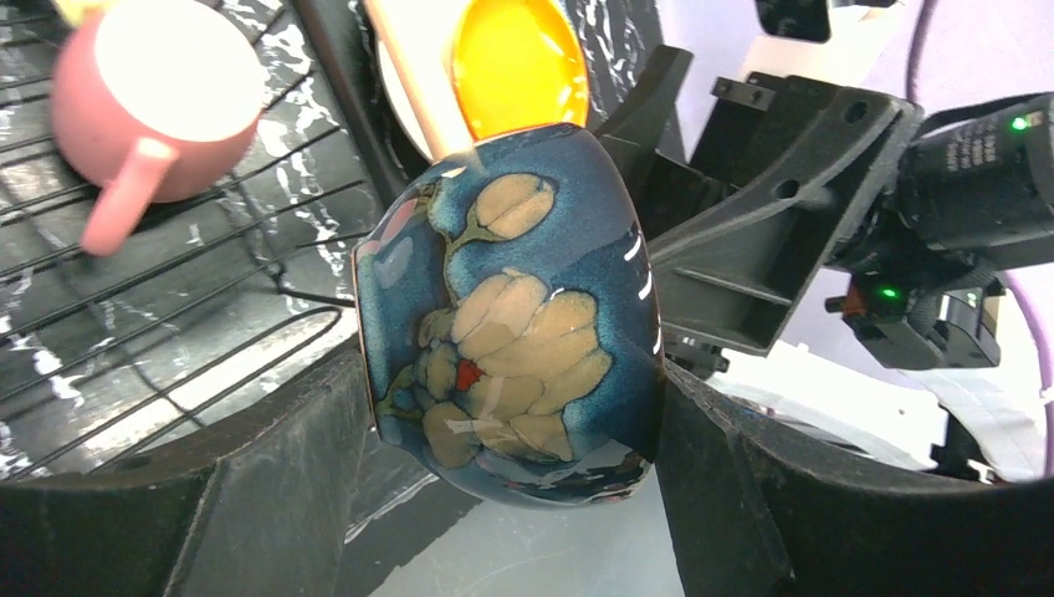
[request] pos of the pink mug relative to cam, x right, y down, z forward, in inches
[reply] (-5.5, -3.6, 8.2)
